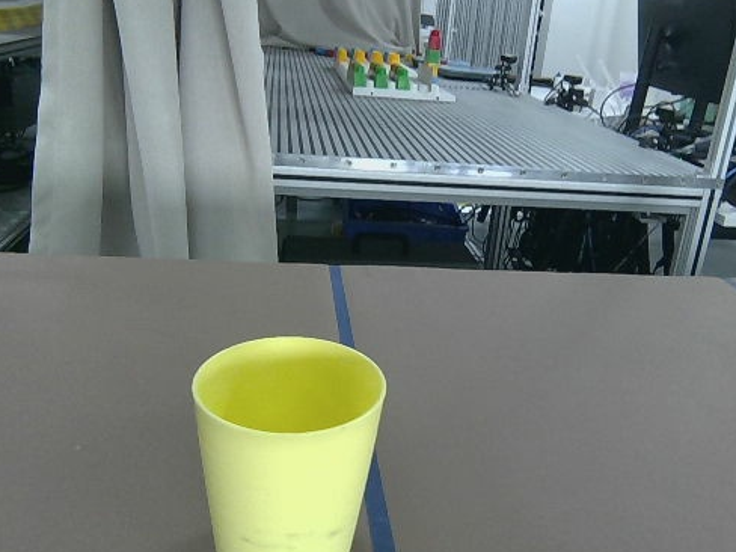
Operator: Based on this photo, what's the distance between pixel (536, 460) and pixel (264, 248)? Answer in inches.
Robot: 33.2
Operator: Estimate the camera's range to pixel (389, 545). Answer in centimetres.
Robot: 32.6
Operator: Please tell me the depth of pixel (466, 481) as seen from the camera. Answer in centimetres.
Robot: 37.2
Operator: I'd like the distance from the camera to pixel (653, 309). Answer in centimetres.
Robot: 61.0
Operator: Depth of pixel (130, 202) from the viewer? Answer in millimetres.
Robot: 1163
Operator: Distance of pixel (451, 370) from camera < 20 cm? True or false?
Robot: False
